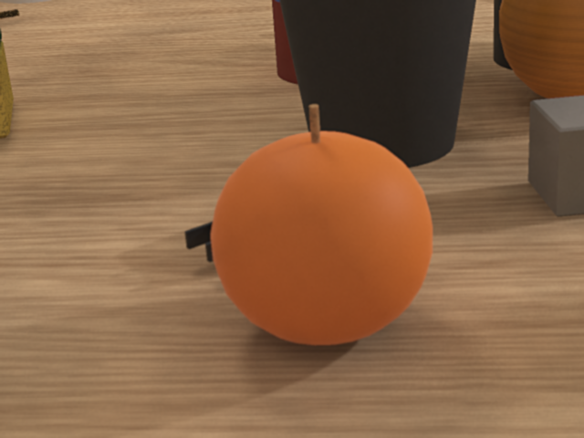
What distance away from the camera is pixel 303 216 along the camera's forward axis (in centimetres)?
26.2

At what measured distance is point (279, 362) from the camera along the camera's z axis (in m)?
0.287

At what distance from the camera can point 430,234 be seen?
0.282 meters

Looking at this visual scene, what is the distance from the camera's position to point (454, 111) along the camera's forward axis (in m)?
0.413

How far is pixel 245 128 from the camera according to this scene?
18.31 inches

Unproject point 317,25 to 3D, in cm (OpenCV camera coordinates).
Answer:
(0.9, -7.2, 38.5)

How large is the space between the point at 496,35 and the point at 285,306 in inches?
11.72

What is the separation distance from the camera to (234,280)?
275 millimetres

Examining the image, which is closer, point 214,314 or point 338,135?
point 338,135

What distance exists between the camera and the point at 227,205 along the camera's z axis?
27.7 centimetres

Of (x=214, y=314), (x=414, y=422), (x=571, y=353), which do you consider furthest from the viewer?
(x=214, y=314)

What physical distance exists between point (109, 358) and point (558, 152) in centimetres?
16.3

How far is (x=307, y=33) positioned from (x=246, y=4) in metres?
0.309

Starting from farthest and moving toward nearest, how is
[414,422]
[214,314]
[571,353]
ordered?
[214,314] → [571,353] → [414,422]

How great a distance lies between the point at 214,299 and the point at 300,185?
0.071 metres

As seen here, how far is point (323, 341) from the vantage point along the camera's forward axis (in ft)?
0.919

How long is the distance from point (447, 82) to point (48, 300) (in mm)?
172

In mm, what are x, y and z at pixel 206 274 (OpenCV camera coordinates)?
(-28, 18, 338)

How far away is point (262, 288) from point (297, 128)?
200 millimetres

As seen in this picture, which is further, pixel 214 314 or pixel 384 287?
pixel 214 314

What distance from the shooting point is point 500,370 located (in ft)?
0.907

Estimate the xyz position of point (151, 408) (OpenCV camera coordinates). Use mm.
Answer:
(-37, 49, 271)
